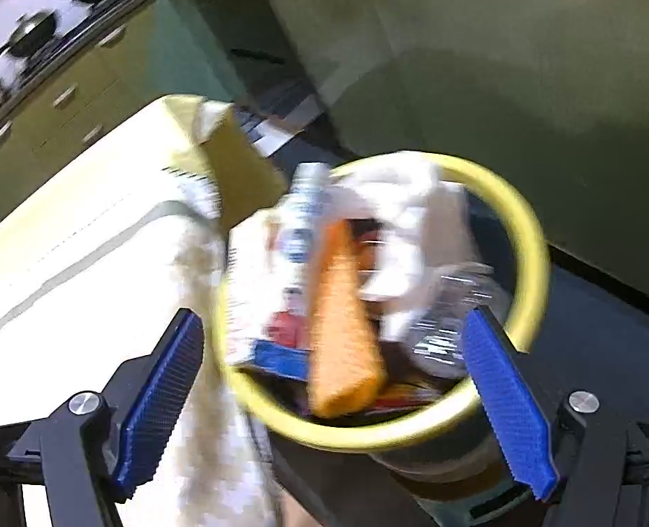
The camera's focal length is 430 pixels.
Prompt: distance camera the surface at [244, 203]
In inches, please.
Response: 24.9 inches.

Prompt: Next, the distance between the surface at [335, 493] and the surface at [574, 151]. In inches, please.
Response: 31.6 inches.

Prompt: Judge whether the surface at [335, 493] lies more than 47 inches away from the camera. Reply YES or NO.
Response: NO.

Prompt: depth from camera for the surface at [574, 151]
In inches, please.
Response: 23.4 inches.

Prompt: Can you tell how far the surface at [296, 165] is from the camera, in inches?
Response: 61.7 inches.

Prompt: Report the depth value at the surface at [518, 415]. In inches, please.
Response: 3.2 inches.

